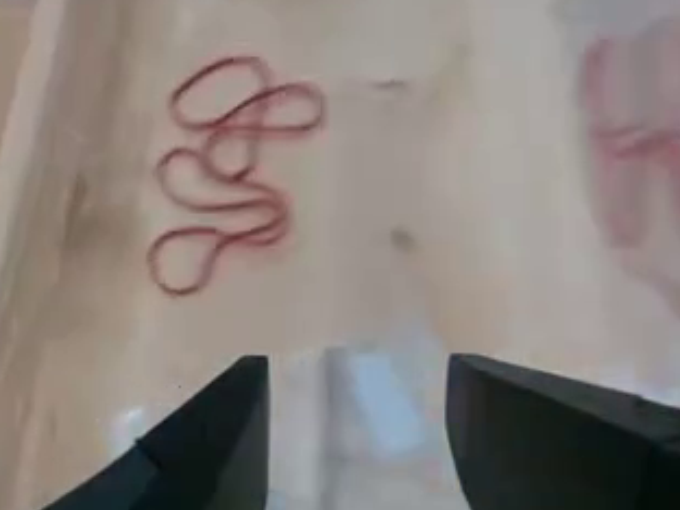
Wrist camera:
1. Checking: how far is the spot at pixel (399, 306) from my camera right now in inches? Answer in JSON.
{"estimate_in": 13.6}
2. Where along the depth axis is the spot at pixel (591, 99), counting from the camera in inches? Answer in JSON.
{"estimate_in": 15.8}
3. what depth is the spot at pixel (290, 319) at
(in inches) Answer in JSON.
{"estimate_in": 13.4}
